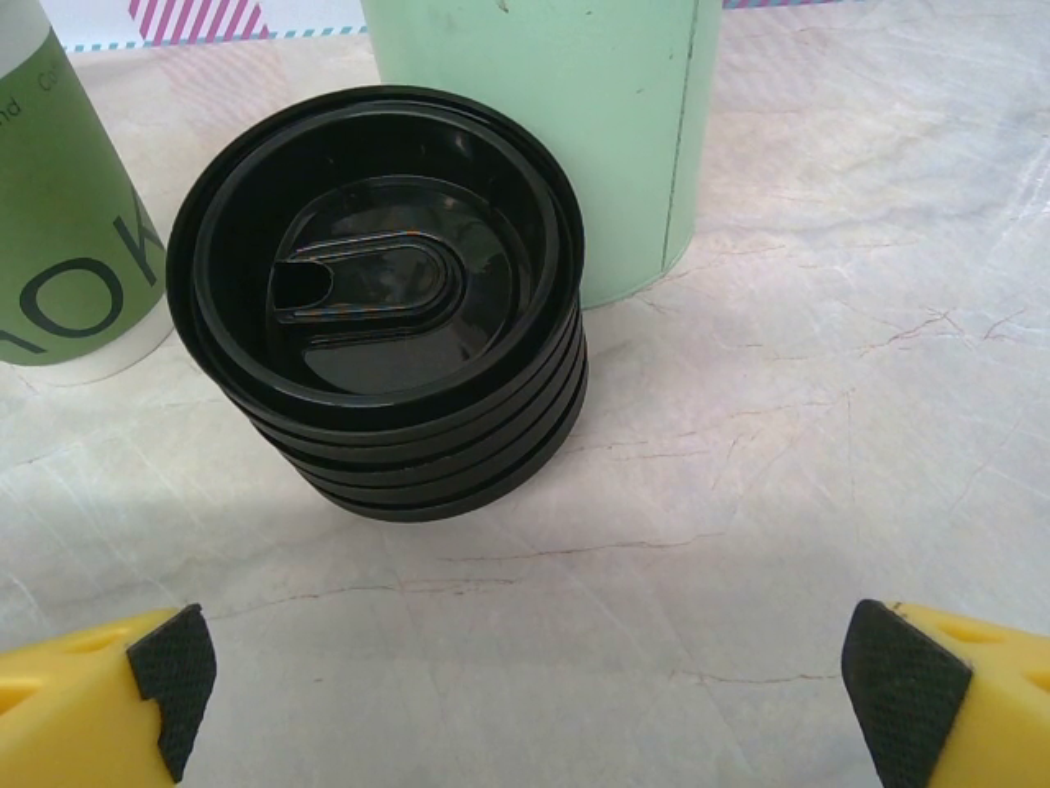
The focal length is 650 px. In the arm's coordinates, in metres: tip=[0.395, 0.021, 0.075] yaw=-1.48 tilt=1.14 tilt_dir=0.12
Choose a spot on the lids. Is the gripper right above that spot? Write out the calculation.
Lids: at (384, 353)
Where the gripper would land: (548, 737)
Offset right in the image ≈ -0.034 m
Offset up in the image ≈ 0.073 m
Image right, in the arm's axes = (cos(yaw), sin(yaw)) = (cos(-1.48), sin(-1.48)) = (0.091, -0.996)
Image up, in the arm's axes = (-sin(yaw), cos(yaw)) = (0.996, 0.091)
Move = offset right × image right + offset up × image up = -0.034 × (0.091, -0.996) + 0.073 × (0.996, 0.091) = (0.070, 0.041) m
New position = tip + move = (0.395, 0.021) + (0.070, 0.041) = (0.465, 0.062) m
Length of the move = √(0.070² + 0.041²) = 0.081 m
Lined up (within 0.02 m)? 0.081 ≥ 0.02, so no
